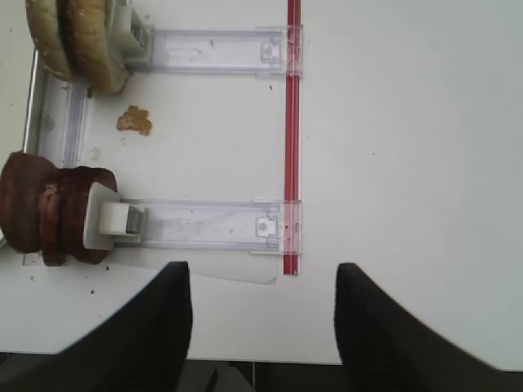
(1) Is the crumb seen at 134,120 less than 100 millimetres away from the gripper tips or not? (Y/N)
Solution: N
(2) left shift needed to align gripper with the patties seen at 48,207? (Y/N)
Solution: Y
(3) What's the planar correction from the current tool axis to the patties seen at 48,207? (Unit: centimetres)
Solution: left: 12.3 centimetres, down: 2.4 centimetres
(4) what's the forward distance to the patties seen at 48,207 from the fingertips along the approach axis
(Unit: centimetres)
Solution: about 11.2 centimetres
